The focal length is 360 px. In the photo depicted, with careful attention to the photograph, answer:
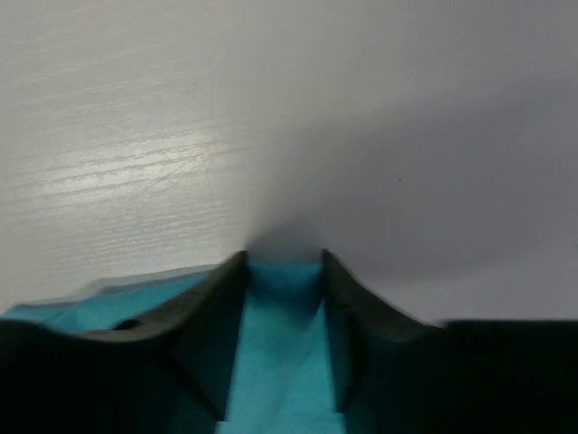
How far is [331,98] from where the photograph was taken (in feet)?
0.42

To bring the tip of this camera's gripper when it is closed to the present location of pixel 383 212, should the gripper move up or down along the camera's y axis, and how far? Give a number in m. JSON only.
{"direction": "up", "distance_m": 0.019}

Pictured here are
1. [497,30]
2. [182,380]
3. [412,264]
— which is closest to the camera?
[182,380]

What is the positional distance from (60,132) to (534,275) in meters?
0.20

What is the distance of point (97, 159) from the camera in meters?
0.14

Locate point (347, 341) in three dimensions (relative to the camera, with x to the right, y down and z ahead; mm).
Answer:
(11, 27, 75)

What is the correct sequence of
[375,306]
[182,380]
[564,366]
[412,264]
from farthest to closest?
[412,264]
[375,306]
[182,380]
[564,366]

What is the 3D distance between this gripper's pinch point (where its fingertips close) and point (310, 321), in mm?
31

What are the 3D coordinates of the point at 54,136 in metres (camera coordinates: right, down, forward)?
(-0.093, -0.030, 0.135)

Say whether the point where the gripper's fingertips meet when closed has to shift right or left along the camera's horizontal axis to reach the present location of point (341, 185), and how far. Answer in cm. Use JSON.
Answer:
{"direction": "right", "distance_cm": 2.3}

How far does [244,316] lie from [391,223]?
0.248 feet

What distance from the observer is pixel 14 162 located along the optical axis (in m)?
0.14

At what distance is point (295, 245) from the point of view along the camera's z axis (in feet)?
0.48

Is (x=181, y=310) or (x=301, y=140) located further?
(x=301, y=140)

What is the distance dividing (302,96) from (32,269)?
0.14 metres

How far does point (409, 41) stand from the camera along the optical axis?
12.3 cm

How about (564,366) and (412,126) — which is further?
(412,126)

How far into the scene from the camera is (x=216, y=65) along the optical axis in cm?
12.6

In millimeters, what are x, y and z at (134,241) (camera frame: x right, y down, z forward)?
(-68, 11, 148)

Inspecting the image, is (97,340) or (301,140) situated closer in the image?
(97,340)

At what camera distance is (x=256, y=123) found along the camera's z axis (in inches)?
5.20

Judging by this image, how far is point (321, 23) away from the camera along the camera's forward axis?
121 millimetres

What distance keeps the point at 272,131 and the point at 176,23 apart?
0.162 feet

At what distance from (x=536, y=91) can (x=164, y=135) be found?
5.41 inches

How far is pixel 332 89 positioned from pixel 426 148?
0.04 m

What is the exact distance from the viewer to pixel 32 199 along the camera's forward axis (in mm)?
143

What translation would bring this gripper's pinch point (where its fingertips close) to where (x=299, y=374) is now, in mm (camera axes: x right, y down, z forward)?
(7, 56, 17)
